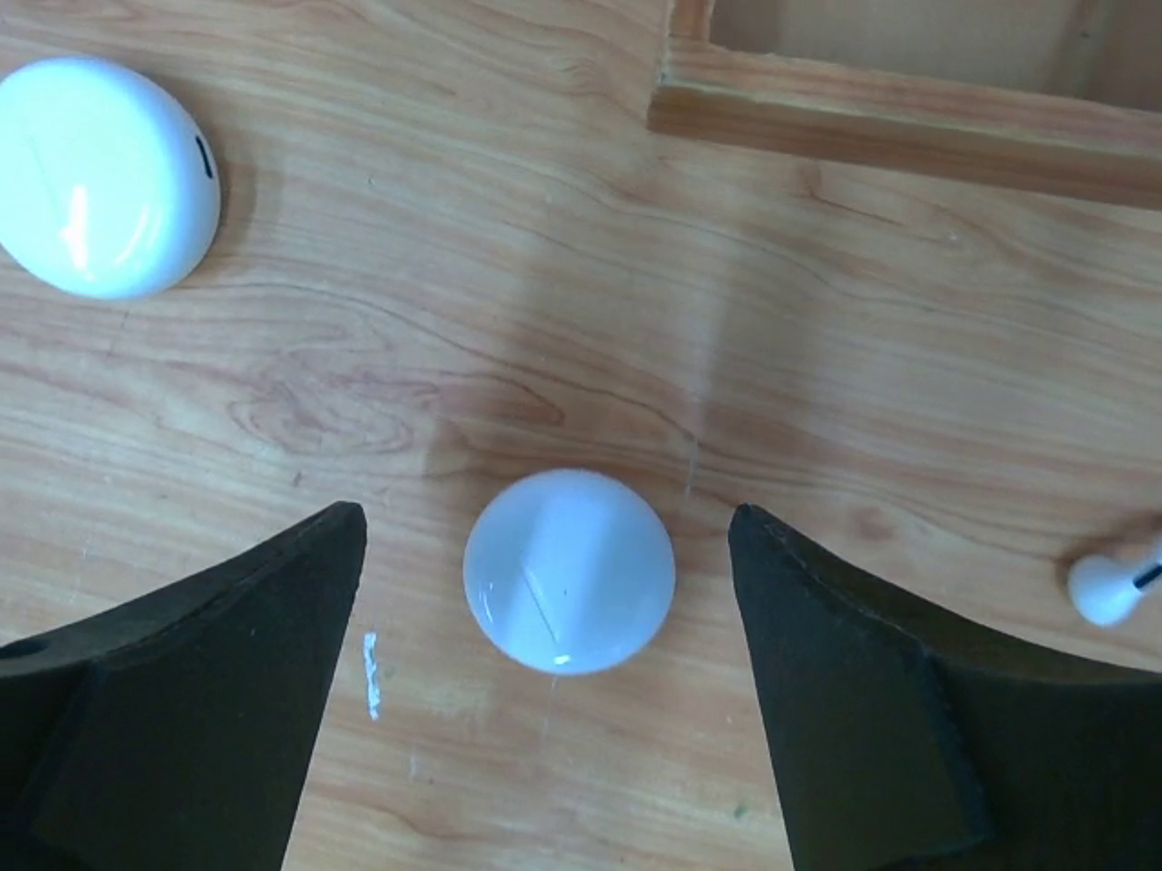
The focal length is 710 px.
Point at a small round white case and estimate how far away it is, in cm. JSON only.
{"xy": [569, 572], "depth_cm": 15.8}
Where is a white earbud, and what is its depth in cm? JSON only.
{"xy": [1108, 585], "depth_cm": 16.4}
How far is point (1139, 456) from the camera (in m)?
0.17
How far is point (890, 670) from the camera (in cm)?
7.7
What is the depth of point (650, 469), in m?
0.17
